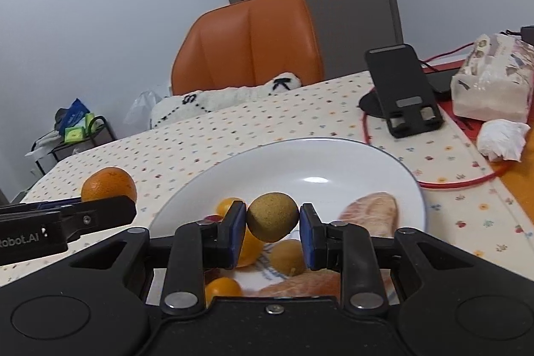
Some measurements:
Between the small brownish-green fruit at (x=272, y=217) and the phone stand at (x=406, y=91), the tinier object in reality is the small brownish-green fruit.
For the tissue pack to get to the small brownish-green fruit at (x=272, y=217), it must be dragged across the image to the left.
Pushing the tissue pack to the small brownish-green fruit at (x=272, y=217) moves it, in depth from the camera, closer
